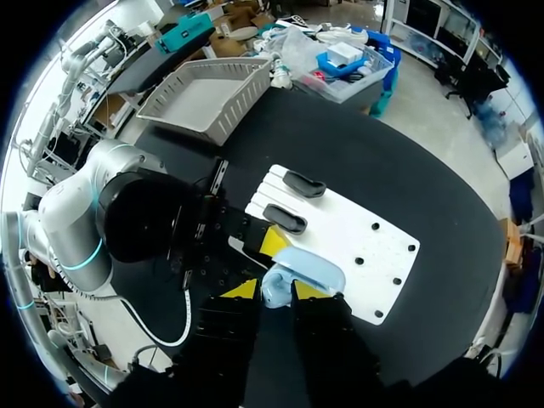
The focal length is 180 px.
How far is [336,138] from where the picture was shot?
1.014ft

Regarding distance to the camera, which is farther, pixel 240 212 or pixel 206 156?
pixel 206 156

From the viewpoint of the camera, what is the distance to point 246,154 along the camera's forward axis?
0.33 metres

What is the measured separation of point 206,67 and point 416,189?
2.072 ft

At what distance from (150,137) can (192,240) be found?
0.48 meters

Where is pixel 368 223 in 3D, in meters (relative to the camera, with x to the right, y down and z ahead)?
(0.148, 0.017, 0.259)

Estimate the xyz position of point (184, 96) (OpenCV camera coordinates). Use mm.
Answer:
(-291, -375, 429)

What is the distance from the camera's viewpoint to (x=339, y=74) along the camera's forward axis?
45.4cm

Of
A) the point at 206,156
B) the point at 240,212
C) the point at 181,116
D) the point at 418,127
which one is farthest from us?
the point at 418,127

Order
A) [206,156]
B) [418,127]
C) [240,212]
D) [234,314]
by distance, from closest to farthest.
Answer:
[234,314], [240,212], [206,156], [418,127]

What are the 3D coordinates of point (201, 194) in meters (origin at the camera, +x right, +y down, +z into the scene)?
(-0.062, -0.016, 0.140)

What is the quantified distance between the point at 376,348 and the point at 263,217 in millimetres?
319

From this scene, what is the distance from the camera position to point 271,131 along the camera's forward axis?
1.099ft

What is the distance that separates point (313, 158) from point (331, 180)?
2.10 inches

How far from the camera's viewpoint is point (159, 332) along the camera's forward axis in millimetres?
283

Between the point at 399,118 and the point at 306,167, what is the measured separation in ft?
4.81

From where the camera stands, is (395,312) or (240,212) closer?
(240,212)

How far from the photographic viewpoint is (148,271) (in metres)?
0.32

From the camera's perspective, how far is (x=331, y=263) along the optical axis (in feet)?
0.32

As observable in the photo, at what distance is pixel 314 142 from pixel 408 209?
0.22 meters

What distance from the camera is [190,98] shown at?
0.42m

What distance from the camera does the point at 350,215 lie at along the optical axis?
267 millimetres

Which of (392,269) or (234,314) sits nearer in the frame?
(234,314)
